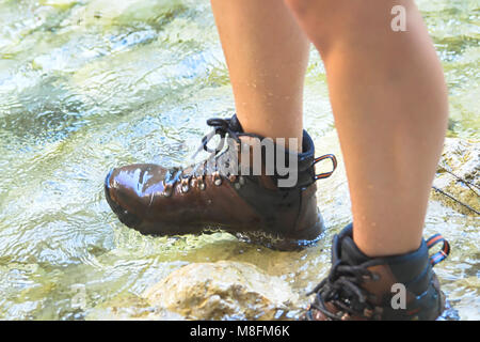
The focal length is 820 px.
**What distance is the wet rock @ (223, 292) from the camera at?**
38.1 inches

**Depth estimate for the brown leather hiking boot @ (224, 192), please.**
41.1 inches

**I'd like to know the distance between the boot toe cap @ (122, 197) and the wet rock @ (223, 292).**
8.8 inches

**How much more remote from the camera is pixel (477, 106) than the boot toe cap @ (122, 197)?**
11.9 inches

**Tell me whether pixel (105, 214) is closer to the camera than pixel (377, 157).**
Nope

**The boot lace @ (204, 165) — depth?**
42.1 inches

**Say the depth of pixel (8, 293).**
41.3 inches

